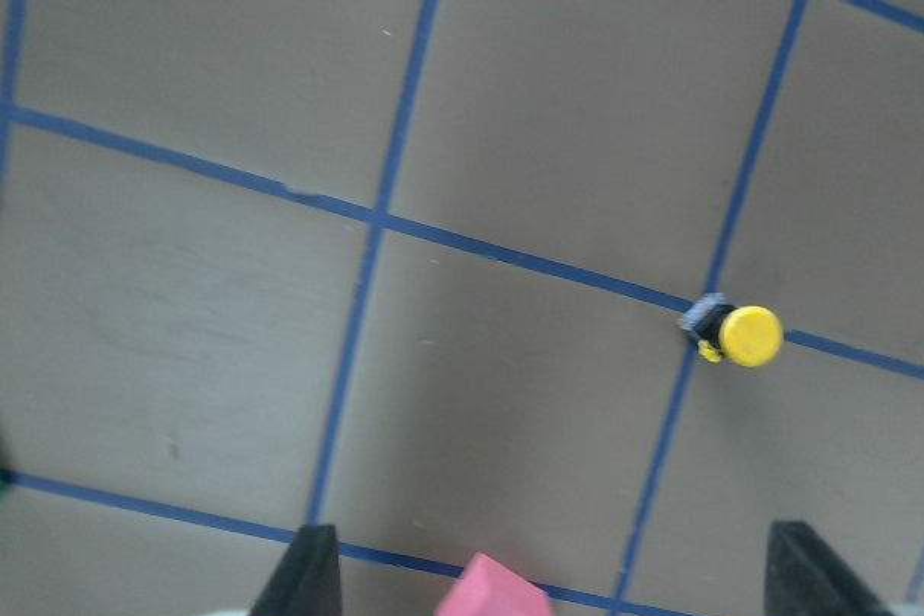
<question>fingertips to the yellow cap at pixel <750, 334> under 6 inches?</question>
<answer>no</answer>
